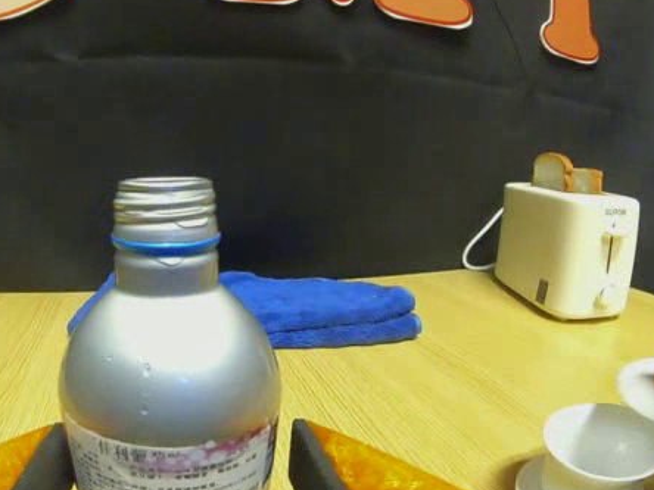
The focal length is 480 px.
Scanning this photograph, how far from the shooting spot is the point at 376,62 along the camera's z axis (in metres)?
0.626

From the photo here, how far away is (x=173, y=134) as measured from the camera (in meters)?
0.559

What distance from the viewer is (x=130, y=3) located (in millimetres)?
475

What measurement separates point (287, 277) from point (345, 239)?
111 mm

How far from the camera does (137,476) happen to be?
11.1cm

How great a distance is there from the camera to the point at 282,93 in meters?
0.591

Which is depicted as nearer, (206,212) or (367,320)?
(206,212)

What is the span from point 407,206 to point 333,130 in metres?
0.194

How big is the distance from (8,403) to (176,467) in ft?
1.004

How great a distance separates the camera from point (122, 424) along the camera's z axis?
0.355 feet

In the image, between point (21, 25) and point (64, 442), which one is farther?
point (21, 25)

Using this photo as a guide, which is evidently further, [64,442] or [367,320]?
[367,320]

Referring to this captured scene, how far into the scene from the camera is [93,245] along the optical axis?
1.926 feet

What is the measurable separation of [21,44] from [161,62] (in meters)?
0.179

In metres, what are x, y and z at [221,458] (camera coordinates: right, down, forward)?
(-0.025, 0.068, 0.118)

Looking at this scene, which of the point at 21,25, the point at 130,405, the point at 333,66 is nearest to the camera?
the point at 130,405

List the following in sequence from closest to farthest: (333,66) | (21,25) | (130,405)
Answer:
(130,405) < (21,25) < (333,66)

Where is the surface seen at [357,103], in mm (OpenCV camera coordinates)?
(52, -221, 642)

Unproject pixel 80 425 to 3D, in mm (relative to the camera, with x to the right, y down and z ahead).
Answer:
(-66, 61, 113)

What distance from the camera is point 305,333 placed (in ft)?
1.634

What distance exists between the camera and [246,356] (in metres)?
0.129

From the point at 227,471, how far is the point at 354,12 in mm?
635

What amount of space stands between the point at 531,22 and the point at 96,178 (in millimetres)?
779
